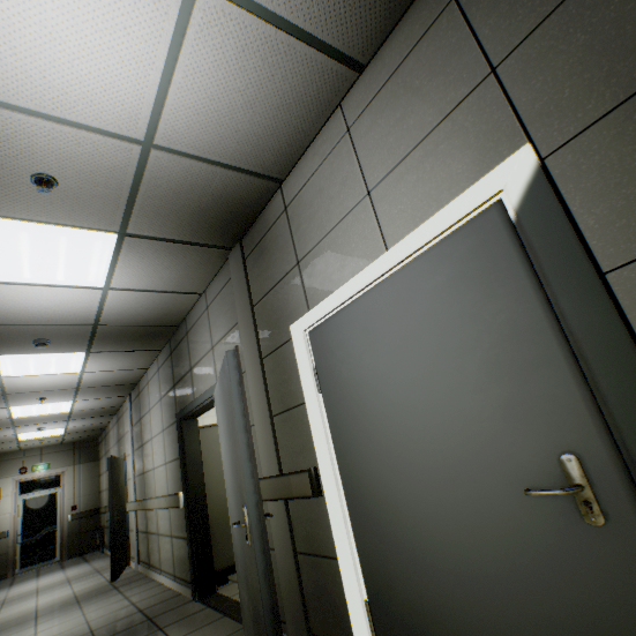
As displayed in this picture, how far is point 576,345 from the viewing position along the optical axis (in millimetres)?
1275

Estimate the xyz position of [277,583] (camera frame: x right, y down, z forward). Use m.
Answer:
(-0.31, 2.07, 2.90)

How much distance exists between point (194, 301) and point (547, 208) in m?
3.98

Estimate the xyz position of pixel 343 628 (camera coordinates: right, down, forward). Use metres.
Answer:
(0.16, 1.89, 2.26)

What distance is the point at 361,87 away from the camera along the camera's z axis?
2202mm

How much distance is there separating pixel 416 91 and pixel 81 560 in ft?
43.3

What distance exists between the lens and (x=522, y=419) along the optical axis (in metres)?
1.41

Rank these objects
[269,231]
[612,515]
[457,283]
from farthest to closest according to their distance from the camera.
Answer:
1. [269,231]
2. [457,283]
3. [612,515]

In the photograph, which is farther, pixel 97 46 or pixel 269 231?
pixel 269 231

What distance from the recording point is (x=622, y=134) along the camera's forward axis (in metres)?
1.18

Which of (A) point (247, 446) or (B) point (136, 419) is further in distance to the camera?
(B) point (136, 419)

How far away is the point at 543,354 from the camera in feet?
4.44

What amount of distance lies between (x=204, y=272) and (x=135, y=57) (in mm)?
2278

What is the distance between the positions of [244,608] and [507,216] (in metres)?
3.35

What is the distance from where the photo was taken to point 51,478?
38.2 feet

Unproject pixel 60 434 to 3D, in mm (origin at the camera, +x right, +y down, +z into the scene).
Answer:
(-7152, 3240, 10463)

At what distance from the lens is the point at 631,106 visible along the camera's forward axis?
45.5 inches

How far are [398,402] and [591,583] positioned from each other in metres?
0.96

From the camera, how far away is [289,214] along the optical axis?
9.38ft

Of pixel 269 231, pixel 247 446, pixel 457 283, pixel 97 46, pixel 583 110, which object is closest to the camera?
pixel 583 110

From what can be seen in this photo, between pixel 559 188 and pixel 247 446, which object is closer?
pixel 559 188

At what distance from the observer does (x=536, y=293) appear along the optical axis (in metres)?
1.37

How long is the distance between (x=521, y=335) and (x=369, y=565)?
1545 millimetres
